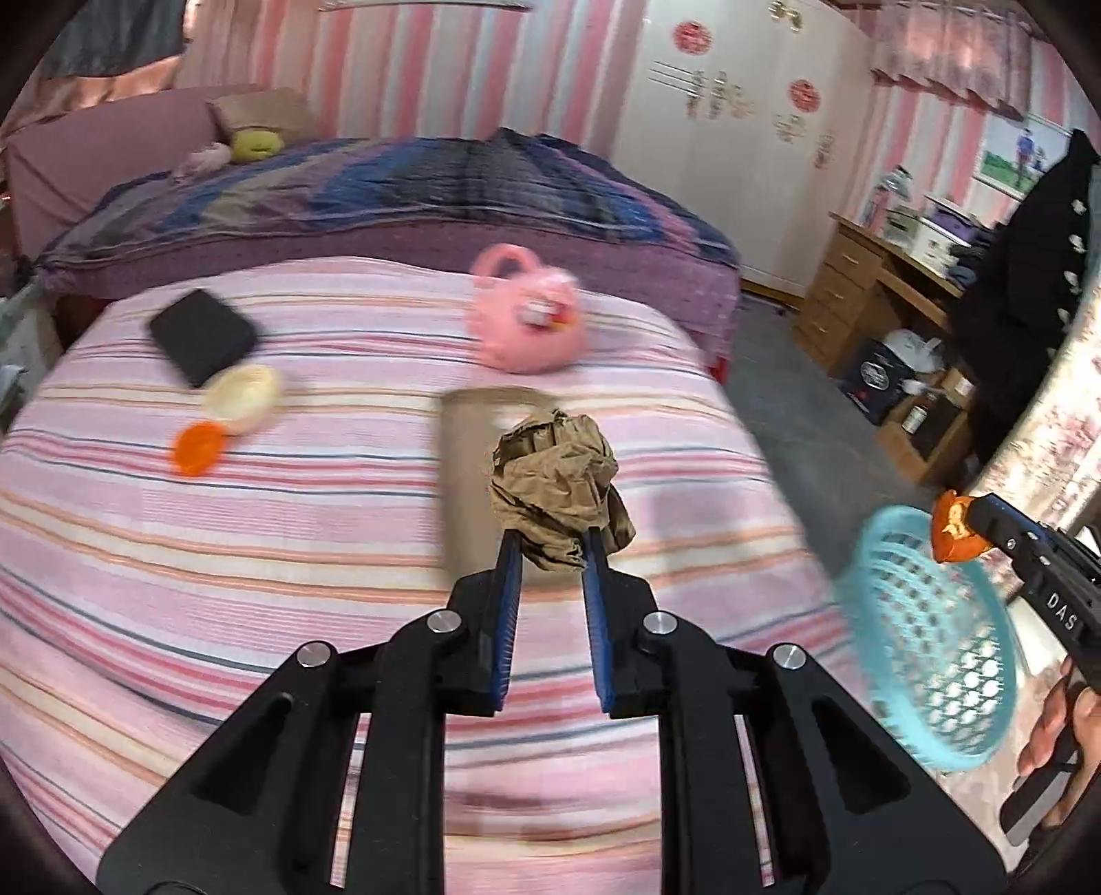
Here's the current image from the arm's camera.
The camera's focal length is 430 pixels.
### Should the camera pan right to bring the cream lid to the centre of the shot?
no

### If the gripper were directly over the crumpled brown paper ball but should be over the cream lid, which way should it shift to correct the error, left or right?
left

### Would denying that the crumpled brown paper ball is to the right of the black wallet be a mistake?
yes

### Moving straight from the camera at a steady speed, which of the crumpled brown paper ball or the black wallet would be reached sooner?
the crumpled brown paper ball

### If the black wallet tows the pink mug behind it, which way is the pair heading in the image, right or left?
left

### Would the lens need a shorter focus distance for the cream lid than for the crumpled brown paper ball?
no

